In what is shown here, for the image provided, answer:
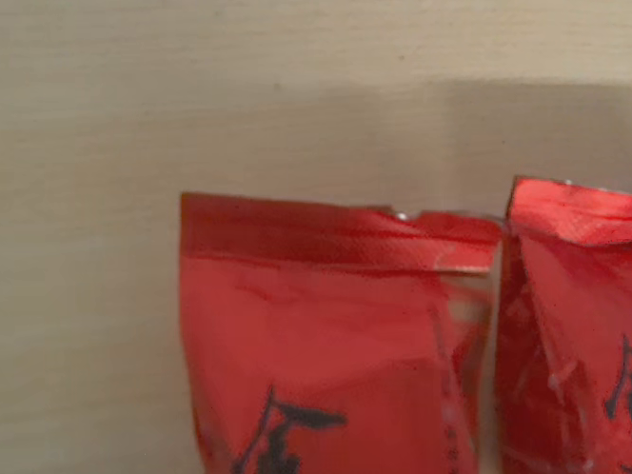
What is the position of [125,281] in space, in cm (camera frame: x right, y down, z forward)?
(-3.3, 0.7, 11.4)

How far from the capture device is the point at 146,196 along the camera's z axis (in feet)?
0.38

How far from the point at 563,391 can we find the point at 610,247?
0.097 ft

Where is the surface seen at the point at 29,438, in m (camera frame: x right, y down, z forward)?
(-0.046, 0.030, 0.109)

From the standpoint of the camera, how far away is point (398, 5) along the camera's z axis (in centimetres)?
13.1

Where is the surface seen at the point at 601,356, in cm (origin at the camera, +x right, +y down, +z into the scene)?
(4.7, 1.8, 10.6)

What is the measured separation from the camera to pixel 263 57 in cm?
12.3

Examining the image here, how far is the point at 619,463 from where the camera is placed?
0.10m

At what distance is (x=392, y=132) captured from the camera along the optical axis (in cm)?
12.8

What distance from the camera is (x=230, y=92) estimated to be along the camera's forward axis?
0.12m

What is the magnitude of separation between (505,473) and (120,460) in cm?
6.8

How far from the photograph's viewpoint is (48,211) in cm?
11.3

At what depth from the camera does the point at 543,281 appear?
111 millimetres

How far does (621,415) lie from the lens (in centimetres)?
10.4
